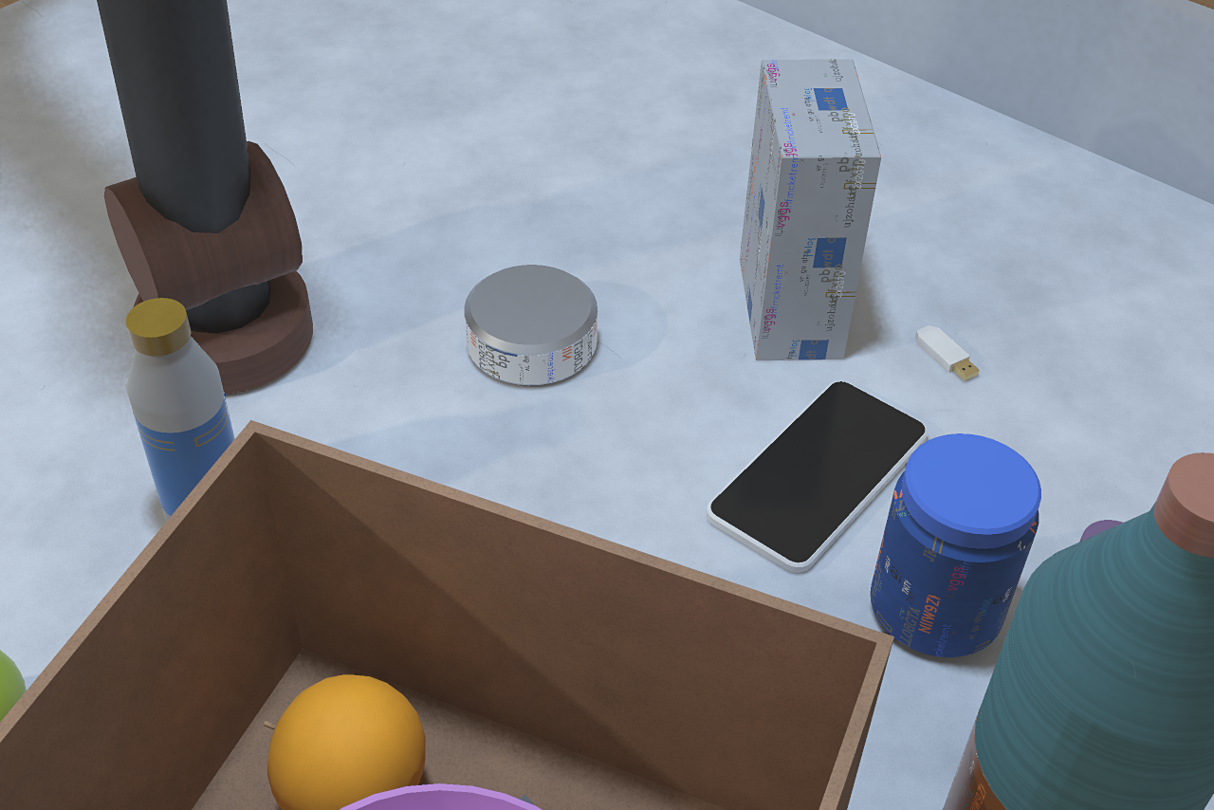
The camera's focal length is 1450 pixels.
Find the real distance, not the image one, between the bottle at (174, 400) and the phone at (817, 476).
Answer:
Roughly 0.367 metres.
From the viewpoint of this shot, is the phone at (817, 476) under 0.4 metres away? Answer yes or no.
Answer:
no
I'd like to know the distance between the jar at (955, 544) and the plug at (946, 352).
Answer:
Just about 0.248 metres.
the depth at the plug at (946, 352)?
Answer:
It's about 0.939 metres away.
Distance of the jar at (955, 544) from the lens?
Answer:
It's 0.718 metres away.
